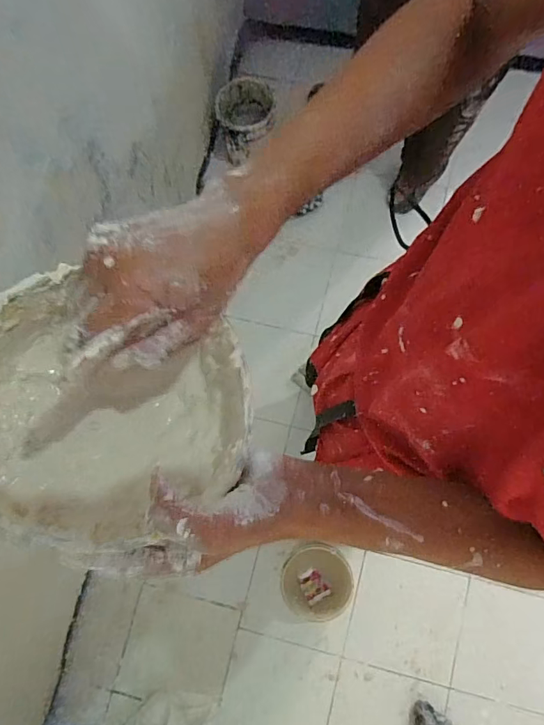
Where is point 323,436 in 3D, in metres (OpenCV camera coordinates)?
(0.060, 0.090, 0.526)

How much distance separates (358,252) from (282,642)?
3.936 ft

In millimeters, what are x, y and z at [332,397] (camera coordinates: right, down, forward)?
(66, 42, 500)

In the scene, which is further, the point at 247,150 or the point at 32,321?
the point at 247,150

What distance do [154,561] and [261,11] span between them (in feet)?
6.419

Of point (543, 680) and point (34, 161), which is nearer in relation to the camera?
point (34, 161)

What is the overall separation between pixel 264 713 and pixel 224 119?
5.894ft

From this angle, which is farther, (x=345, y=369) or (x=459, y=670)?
(x=459, y=670)

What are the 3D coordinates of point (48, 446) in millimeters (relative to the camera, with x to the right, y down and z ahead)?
(-159, 61, 316)

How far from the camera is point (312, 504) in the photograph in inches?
10.52

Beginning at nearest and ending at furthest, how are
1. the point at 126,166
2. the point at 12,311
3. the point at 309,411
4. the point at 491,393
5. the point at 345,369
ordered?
the point at 491,393 < the point at 12,311 < the point at 345,369 < the point at 126,166 < the point at 309,411

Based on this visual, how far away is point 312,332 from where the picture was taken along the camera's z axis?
1533 millimetres

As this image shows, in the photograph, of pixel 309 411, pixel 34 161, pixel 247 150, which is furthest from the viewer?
pixel 247 150

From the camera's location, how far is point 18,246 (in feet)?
2.529

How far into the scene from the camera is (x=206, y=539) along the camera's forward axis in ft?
0.762

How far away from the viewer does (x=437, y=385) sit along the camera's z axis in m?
0.284

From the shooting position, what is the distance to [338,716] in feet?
3.789

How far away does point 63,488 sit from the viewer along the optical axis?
30.4 centimetres

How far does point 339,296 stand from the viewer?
1.527 meters

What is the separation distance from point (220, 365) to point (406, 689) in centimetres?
130.0

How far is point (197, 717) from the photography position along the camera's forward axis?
112.6 cm

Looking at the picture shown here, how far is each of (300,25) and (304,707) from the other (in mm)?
2271

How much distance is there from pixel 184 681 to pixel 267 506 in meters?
1.283
